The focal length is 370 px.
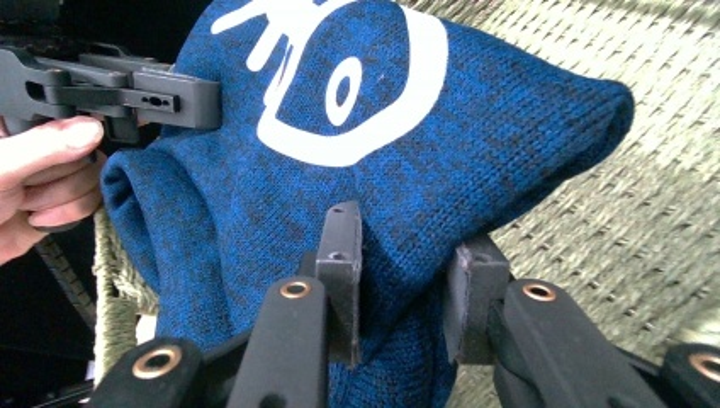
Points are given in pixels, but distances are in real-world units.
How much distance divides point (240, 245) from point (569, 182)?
18.2 cm

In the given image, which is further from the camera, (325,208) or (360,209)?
(325,208)

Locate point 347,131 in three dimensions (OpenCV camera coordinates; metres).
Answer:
(-0.004, -0.024, 0.123)

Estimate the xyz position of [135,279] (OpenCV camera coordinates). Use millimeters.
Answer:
(-129, 44, 211)

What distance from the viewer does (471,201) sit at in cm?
7.9

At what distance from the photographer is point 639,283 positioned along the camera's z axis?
0.562 ft

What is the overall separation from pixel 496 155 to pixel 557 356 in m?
0.04

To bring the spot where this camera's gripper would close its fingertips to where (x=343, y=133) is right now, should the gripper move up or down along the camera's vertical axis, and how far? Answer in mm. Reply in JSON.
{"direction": "up", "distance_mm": 30}

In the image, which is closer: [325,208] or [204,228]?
[325,208]

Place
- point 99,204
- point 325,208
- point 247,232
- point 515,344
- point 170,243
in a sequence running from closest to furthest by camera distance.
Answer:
point 515,344 < point 325,208 < point 247,232 < point 170,243 < point 99,204

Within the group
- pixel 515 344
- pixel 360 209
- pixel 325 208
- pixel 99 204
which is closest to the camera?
pixel 515 344

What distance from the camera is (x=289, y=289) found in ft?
0.23

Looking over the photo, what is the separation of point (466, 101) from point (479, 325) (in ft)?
0.16

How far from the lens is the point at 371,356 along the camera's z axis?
0.293 feet

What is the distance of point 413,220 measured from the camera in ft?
0.27

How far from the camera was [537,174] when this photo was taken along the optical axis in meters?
0.08

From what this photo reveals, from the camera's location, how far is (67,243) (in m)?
0.40

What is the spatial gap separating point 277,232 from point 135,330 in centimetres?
11.8

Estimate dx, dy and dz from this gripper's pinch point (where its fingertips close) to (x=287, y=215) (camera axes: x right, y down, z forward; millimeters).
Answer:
(-35, -2, 21)

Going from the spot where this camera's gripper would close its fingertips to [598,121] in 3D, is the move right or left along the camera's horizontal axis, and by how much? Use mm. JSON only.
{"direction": "right", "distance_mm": 39}

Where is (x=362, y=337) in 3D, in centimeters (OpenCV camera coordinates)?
(0.1, 3.2, 8.9)

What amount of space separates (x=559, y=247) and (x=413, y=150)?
0.479 ft

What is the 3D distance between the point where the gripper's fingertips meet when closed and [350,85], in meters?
0.05

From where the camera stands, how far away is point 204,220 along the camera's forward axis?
0.18 meters

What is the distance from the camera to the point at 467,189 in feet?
0.26

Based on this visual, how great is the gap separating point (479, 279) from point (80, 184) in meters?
0.24

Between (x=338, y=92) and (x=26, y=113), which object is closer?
(x=338, y=92)
